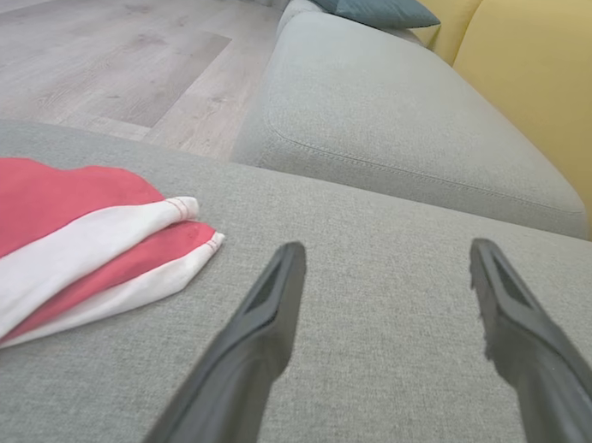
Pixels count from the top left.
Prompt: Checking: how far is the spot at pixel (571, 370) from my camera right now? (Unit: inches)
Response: 2.4in

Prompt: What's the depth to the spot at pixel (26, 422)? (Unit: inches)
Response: 6.7in

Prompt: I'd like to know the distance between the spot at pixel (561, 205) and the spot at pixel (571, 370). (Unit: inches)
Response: 25.1in

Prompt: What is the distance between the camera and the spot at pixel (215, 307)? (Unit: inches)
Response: 9.0in

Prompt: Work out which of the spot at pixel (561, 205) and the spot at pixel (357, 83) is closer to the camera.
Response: the spot at pixel (561, 205)

